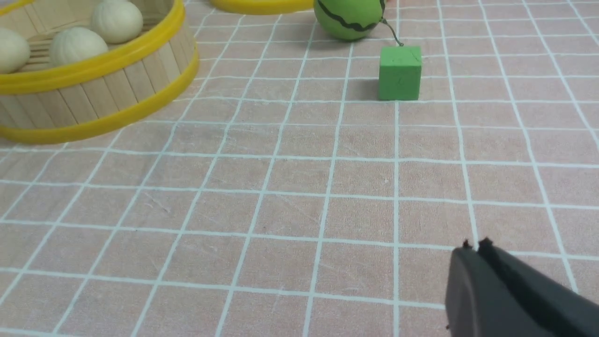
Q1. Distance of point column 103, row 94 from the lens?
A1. about 0.373 meters

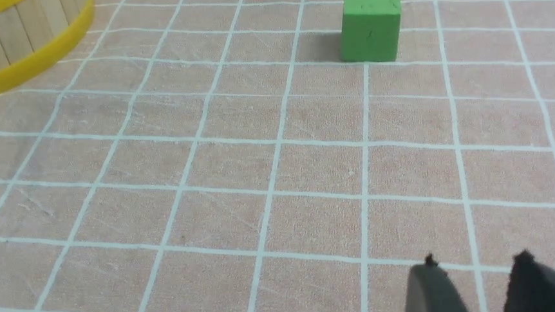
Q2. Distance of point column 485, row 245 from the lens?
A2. about 0.274 meters

